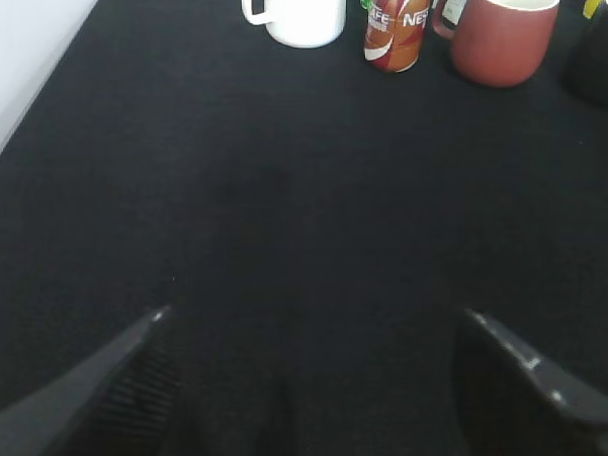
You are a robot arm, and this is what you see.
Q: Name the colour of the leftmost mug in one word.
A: White
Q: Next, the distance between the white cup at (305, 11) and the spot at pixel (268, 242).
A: about 270 mm
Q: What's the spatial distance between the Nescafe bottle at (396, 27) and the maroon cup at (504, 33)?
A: about 97 mm
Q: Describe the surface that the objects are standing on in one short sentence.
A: They are standing on a plain black surface.
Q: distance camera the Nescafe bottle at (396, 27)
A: about 465 mm
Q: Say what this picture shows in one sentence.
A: A mostly empty dark surface with a few mugs and a container along the top edge of the view, and blurry gripper fingers at the bottom.
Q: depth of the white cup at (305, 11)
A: about 490 mm
